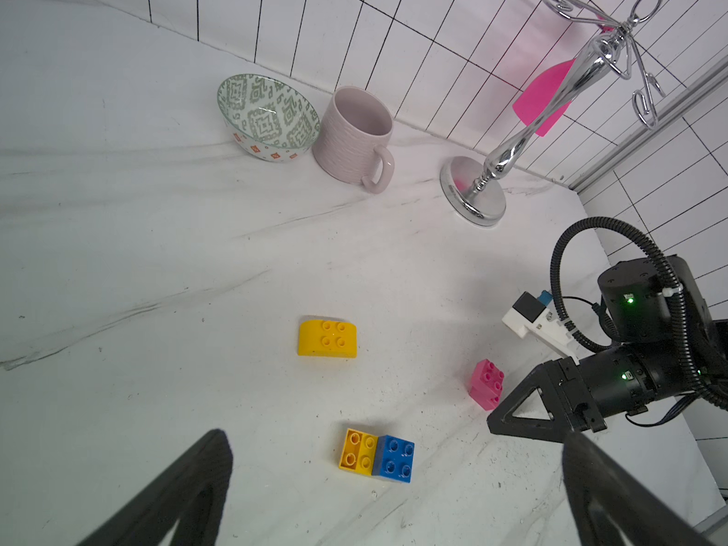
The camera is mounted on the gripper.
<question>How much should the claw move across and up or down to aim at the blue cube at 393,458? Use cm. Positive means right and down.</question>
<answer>[-0.4, 19.2]</answer>
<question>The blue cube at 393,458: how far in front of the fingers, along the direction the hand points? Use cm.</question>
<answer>12.4</answer>
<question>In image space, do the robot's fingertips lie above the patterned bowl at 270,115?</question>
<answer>No</answer>
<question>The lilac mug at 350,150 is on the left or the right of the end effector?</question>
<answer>left</answer>
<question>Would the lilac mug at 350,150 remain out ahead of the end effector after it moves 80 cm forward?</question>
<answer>No</answer>
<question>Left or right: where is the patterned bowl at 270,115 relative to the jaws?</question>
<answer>left</answer>
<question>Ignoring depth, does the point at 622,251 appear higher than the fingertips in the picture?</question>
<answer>Yes</answer>
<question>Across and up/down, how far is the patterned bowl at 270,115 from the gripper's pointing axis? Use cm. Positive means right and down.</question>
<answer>[-16.9, -7.3]</answer>
